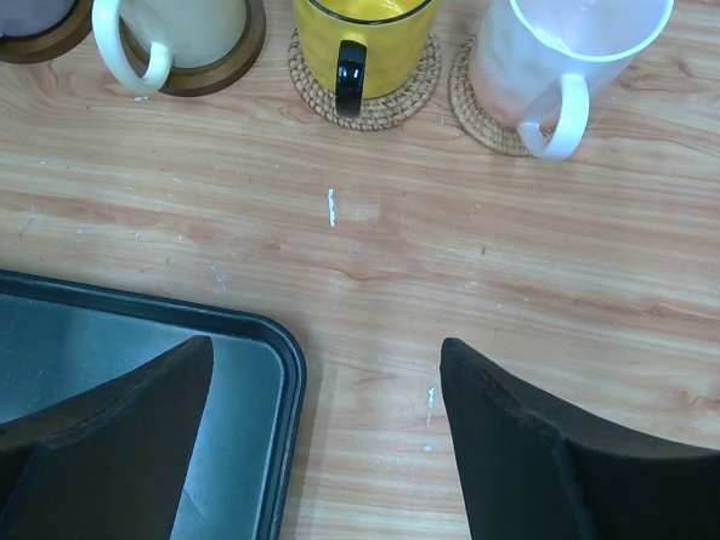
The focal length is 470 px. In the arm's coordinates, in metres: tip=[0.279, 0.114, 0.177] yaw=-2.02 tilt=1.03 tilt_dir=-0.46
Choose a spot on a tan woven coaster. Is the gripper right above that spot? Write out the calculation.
Tan woven coaster: at (385, 112)
Where the gripper would land: (329, 358)
Error right in the image ≈ 0.036 m
Error up in the image ≈ 0.169 m
Image right, in the arm's axes = (cos(yaw), sin(yaw)) = (cos(-2.02), sin(-2.02)) = (-0.434, -0.901)
Image up, in the arm's axes = (-sin(yaw), cos(yaw)) = (0.901, -0.434)
Move = error right · image right + error up · image up = 0.036 · (-0.434, -0.901) + 0.169 · (0.901, -0.434) = (0.137, -0.106) m
Target = tip + move = (0.279, 0.114) + (0.137, -0.106) = (0.416, 0.008) m
Distance to move = √(0.137² + (-0.106)²) = 0.173 m
Lined up (within 0.02 m)? 0.173 ≥ 0.02, so no
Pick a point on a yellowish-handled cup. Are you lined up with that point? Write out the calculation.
Yellowish-handled cup: at (363, 45)
Where the gripper would land: (329, 358)
Error right in the image ≈ 0.016 m
Error up in the image ≈ 0.162 m
Image right, in the arm's axes = (cos(yaw), sin(yaw)) = (cos(-2.02), sin(-2.02)) = (-0.434, -0.901)
Image up, in the arm's axes = (-sin(yaw), cos(yaw)) = (0.901, -0.434)
Move = error right · image right + error up · image up = 0.016 · (-0.434, -0.901) + 0.162 · (0.901, -0.434) = (0.139, -0.085) m
Target = tip + move = (0.279, 0.114) + (0.139, -0.085) = (0.418, 0.029) m
Distance to move = √(0.139² + (-0.085)²) = 0.163 m
Lined up (within 0.02 m)? 0.163 ≥ 0.02, so no
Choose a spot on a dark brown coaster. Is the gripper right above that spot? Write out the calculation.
Dark brown coaster: at (196, 81)
Where the gripper would land: (329, 358)
Error right in the image ≈ -0.093 m
Error up in the image ≈ 0.185 m
Image right, in the arm's axes = (cos(yaw), sin(yaw)) = (cos(-2.02), sin(-2.02)) = (-0.434, -0.901)
Image up, in the arm's axes = (-sin(yaw), cos(yaw)) = (0.901, -0.434)
Move = error right · image right + error up · image up = -0.093 · (-0.434, -0.901) + 0.185 · (0.901, -0.434) = (0.207, 0.004) m
Target = tip + move = (0.279, 0.114) + (0.207, 0.004) = (0.486, 0.118) m
Distance to move = √(0.207² + 0.004²) = 0.207 m
Lined up (within 0.02 m)? 0.207 ≥ 0.02, so no
